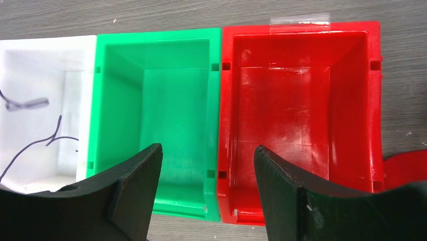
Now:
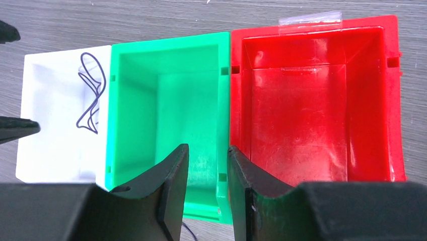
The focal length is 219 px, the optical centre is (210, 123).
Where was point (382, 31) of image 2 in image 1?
moved
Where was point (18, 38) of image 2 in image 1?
moved
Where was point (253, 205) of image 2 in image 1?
on the gripper
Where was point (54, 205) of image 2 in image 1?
on the gripper
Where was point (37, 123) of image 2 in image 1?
moved
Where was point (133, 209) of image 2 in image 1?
on the gripper
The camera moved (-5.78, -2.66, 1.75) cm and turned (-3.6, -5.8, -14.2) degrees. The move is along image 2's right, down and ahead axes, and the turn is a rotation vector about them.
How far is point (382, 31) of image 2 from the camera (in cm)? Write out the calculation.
In image 1: it moved, so can't triangulate
Depth by eye ~ 15.4 cm
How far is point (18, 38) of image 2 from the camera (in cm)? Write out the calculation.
In image 1: it moved, so can't triangulate
Depth by eye ~ 17.8 cm
